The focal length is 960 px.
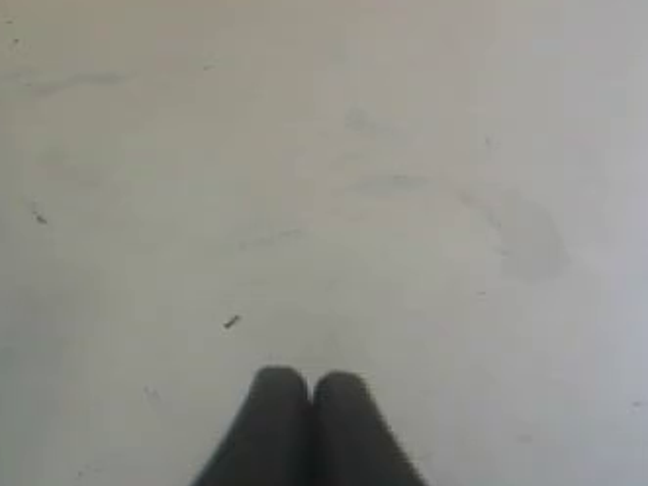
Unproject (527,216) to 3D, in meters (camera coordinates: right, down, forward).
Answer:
(0.087, -0.011, 0.412)

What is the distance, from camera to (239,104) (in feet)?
1.560

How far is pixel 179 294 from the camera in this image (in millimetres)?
371

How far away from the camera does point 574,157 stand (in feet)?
1.460

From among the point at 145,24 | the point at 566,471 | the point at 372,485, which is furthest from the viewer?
the point at 145,24

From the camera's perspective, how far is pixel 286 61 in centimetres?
51.0

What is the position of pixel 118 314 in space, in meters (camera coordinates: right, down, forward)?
(-0.077, 0.027, 0.362)

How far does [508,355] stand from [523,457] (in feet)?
0.144

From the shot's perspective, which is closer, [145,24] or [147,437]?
[147,437]

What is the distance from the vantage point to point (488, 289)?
377 mm

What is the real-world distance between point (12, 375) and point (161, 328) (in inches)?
2.12

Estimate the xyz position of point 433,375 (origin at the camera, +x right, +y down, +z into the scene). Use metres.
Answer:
(0.038, 0.046, 0.343)

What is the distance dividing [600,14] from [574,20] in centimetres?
1.7

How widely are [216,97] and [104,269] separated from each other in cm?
13.5

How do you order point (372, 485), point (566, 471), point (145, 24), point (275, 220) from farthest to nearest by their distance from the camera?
point (145, 24) → point (275, 220) → point (566, 471) → point (372, 485)

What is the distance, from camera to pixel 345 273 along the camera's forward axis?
0.382 meters

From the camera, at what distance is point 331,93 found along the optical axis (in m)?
0.486

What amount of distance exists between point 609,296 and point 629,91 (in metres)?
0.158

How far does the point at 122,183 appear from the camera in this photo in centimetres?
42.5

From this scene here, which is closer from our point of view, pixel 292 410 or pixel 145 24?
pixel 292 410

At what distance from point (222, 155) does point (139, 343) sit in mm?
120

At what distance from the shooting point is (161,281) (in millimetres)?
377

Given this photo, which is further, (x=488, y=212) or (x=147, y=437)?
(x=488, y=212)
